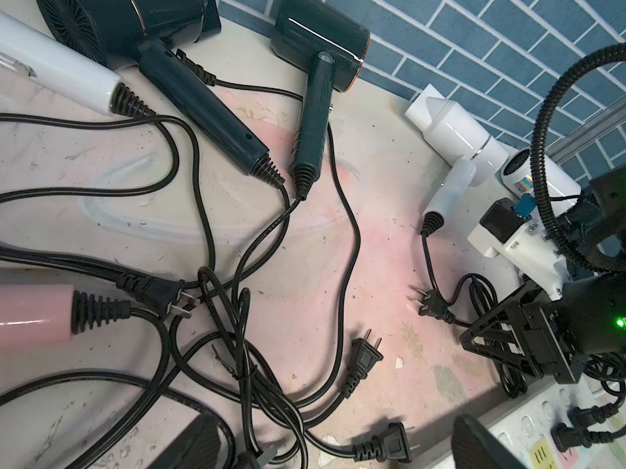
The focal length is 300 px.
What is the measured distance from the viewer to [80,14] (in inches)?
9.44

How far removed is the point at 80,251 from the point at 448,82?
1.781 ft

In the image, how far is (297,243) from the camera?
0.292m

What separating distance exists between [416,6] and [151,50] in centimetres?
33.8

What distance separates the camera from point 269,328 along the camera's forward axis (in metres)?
0.247

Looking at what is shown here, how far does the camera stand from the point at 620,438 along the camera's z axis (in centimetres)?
36.9

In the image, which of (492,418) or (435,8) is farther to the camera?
(435,8)

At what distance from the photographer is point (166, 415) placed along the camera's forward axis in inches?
7.78

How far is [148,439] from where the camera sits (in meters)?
0.189

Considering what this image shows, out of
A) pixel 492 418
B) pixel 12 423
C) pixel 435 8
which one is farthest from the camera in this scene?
pixel 435 8

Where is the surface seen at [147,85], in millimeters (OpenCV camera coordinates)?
(-150, -128, 297)

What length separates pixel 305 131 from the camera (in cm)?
32.1

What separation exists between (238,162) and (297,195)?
0.061 meters

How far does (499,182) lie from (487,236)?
1.143 ft

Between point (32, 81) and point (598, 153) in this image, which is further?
point (598, 153)

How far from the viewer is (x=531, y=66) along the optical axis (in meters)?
0.488

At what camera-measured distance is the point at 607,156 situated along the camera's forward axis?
59.0 centimetres

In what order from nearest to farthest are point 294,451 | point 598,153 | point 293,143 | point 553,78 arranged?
point 294,451 → point 293,143 → point 553,78 → point 598,153

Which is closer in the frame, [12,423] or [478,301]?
[12,423]

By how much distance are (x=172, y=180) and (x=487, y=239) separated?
0.269 meters

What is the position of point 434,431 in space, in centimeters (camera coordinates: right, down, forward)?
(11.1, 16.9, 26.5)

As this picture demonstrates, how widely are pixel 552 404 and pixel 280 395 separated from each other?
0.974 feet

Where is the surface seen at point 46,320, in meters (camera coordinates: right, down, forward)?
(-0.142, 0.043, 0.174)
